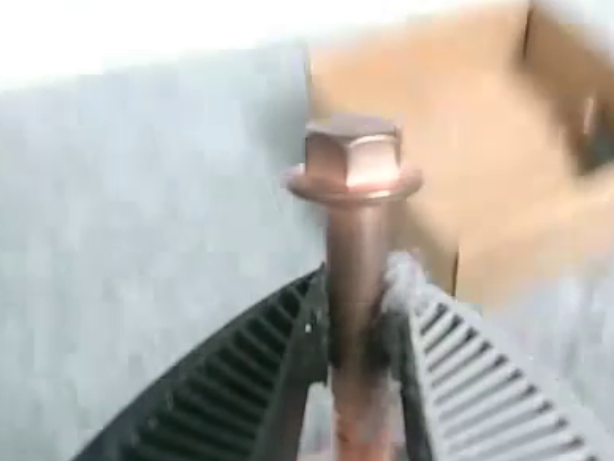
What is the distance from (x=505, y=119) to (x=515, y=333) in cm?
15.4

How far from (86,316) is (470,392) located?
29.6 cm

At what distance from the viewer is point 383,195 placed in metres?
0.113

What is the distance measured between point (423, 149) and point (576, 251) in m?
0.115

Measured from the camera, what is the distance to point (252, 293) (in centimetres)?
36.0

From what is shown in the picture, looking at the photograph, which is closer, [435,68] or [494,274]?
[494,274]

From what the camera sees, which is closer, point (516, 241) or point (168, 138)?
point (516, 241)

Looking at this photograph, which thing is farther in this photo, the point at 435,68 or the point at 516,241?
the point at 435,68

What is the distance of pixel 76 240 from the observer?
0.399 metres

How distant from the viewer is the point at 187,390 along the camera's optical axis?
0.102 metres

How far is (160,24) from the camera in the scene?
500 millimetres

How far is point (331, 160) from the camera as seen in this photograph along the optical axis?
0.112 meters

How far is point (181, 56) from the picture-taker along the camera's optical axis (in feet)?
1.681

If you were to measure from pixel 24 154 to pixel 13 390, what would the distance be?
169 millimetres

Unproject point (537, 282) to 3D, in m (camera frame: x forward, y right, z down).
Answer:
(0.340, 0.111, 0.026)

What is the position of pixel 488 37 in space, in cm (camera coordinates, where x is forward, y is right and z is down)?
(43.1, 11.3, -12.1)

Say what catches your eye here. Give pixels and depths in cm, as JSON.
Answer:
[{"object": "bolt", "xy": [352, 176], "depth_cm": 11.1}]

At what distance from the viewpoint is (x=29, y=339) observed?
0.357 m
